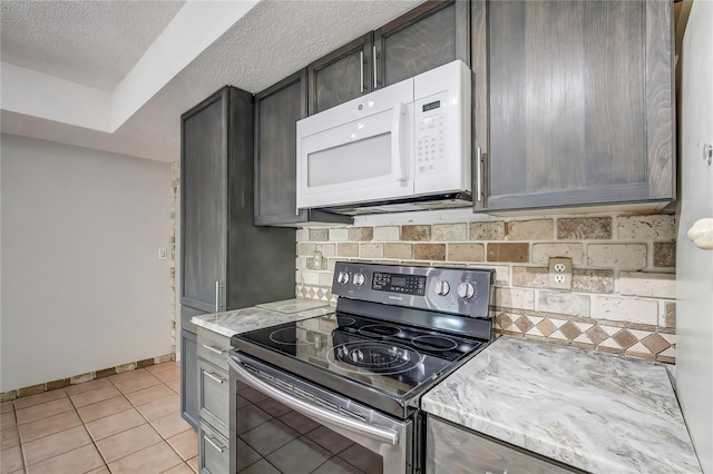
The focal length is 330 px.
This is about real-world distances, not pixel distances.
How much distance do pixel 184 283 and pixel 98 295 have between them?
1602mm

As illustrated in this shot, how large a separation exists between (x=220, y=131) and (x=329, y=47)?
0.85 meters

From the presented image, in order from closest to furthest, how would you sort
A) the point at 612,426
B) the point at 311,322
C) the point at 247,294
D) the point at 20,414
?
1. the point at 612,426
2. the point at 311,322
3. the point at 247,294
4. the point at 20,414

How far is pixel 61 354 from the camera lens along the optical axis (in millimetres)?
2982

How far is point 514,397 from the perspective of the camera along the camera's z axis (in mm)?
829

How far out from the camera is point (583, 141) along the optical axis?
938mm

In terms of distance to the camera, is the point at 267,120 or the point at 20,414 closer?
the point at 267,120

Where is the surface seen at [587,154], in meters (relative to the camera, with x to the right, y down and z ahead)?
(0.65, -0.23, 0.93)

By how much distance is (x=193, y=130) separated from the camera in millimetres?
2227

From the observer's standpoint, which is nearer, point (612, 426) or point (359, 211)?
point (612, 426)

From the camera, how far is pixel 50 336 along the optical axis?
2932mm

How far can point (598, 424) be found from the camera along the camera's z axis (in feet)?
2.35

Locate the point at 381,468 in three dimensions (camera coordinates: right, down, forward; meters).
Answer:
(0.06, 0.60, 0.86)

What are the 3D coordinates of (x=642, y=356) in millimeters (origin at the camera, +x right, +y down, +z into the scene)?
(930, 390, 1084)

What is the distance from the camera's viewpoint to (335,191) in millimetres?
1453

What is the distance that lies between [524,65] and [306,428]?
1.33 meters

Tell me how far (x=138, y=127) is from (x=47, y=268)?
1596mm

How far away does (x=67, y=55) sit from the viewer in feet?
6.79

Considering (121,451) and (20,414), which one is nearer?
(121,451)

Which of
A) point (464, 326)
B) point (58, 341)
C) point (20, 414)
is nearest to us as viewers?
point (464, 326)

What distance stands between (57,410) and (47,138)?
2.20 meters

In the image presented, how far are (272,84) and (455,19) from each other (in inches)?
43.5

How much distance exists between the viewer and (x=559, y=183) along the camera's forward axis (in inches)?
38.3
